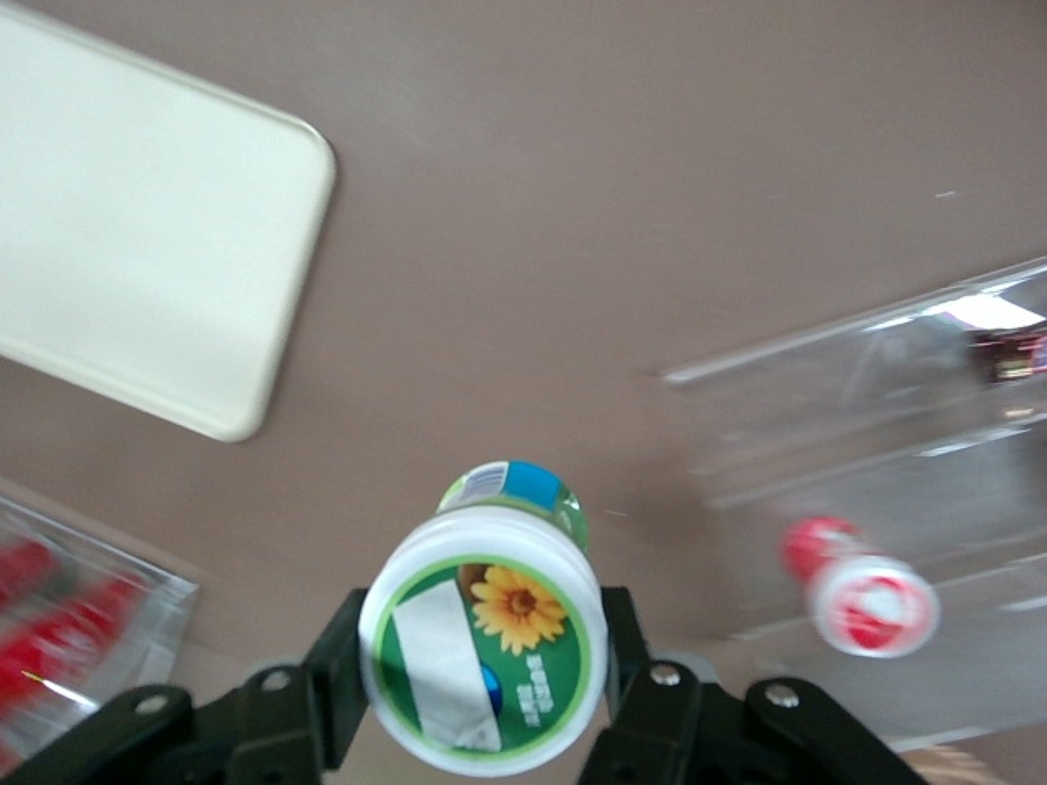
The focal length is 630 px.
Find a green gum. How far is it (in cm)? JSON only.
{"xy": [483, 656], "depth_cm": 13.2}
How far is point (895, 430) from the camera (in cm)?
49.5
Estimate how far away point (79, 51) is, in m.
0.490
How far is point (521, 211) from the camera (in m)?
0.489
